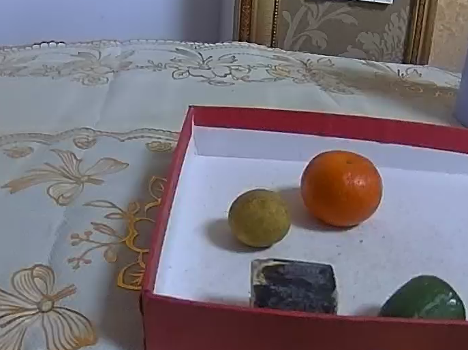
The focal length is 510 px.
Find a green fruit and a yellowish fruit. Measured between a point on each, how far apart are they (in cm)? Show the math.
Green fruit: at (429, 297), depth ≈ 17.6 cm
Yellowish fruit: at (259, 217), depth ≈ 23.0 cm
Offset in the image plane ≈ 6.7 cm
Depth offset = 23.0 − 17.6 = 5.4 cm
Total distance = √(offset in the image plane² + depth offset²) = √(6.7² + 5.4²) = 8.6 cm
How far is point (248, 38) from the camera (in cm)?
81.8
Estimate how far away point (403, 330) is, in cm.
16.0
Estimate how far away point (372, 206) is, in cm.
25.0
